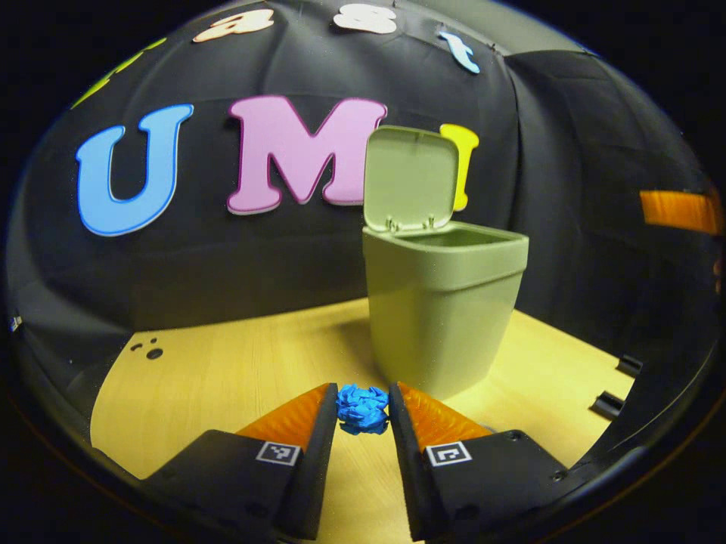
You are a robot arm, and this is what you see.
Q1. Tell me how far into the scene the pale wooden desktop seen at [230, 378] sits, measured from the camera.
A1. Somewhere near 14.5 in.

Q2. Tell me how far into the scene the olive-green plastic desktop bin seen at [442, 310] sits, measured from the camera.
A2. Somewhere near 9.8 in.

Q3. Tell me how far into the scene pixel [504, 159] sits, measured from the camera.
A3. Somewhere near 26.5 in.

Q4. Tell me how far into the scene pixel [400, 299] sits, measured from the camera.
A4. Somewhere near 11.8 in.

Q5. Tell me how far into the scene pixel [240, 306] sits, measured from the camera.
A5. Somewhere near 21.3 in.

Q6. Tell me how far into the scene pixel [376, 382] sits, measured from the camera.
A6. Somewhere near 14.9 in.

